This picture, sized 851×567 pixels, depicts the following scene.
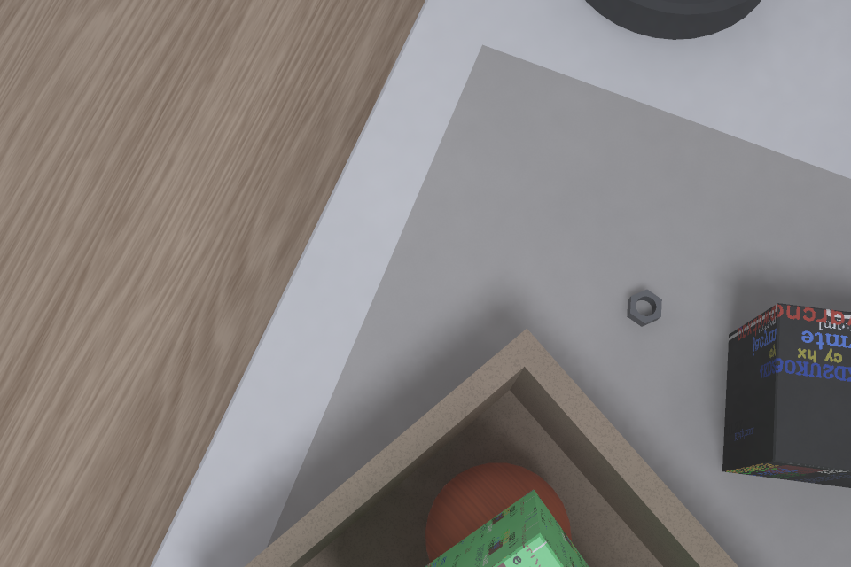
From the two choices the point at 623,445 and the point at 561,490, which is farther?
the point at 561,490

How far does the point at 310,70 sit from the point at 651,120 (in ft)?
2.997

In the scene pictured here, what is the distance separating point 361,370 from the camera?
49.1 cm

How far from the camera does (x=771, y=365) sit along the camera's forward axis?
42.6cm

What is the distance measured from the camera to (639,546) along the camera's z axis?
0.467m

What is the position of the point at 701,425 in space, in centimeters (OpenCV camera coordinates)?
(14.1, 7.3, 48.5)

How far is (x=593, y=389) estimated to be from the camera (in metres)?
0.489

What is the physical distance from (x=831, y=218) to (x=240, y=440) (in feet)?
1.104

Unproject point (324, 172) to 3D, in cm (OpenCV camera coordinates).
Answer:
(-14.1, -15.6, 132.6)

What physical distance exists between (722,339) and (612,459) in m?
0.126

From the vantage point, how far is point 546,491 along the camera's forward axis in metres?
0.424

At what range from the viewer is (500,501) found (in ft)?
1.347

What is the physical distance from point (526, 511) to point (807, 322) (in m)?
0.167

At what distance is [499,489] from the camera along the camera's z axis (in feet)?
1.361

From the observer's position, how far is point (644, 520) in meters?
0.426

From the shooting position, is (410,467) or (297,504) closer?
(410,467)

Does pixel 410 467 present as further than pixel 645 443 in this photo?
No
